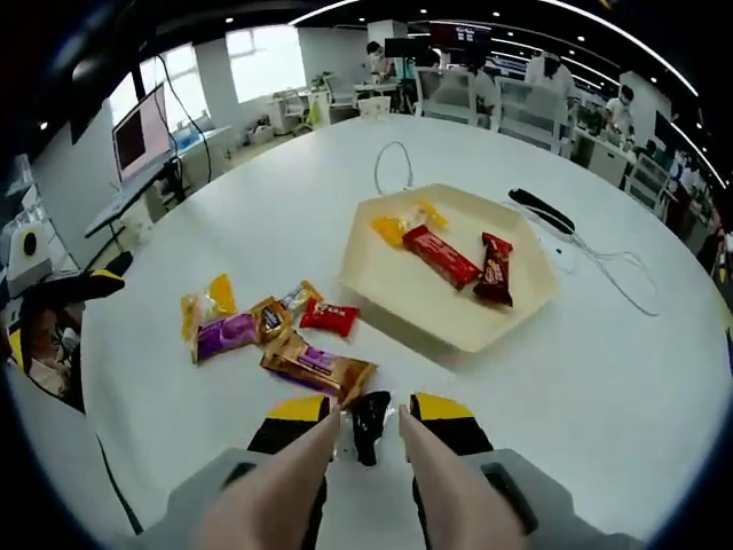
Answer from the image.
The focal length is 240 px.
Input: Need the farther of the dark wrapper at pixel (x=369, y=413) and the tray at pixel (x=458, y=327) from the camera.
Output: tray
Input: If I'm looking through this camera, how far away is the point at (x=239, y=126)? In cm, please. Number only.
Output: 342.7
Input: The point at (x=442, y=178) — depth? In cm, please. Number only.
Output: 36.2
Input: camera distance: the point at (x=446, y=122) less than the point at (x=226, y=269)?
Output: no
Input: Which of these two is further from the camera: the point at (x=496, y=300), the point at (x=325, y=95)?
Output: point at (x=325, y=95)
Input: 100 cm — is the point at (x=330, y=138) closer than that to the camera?
Output: yes
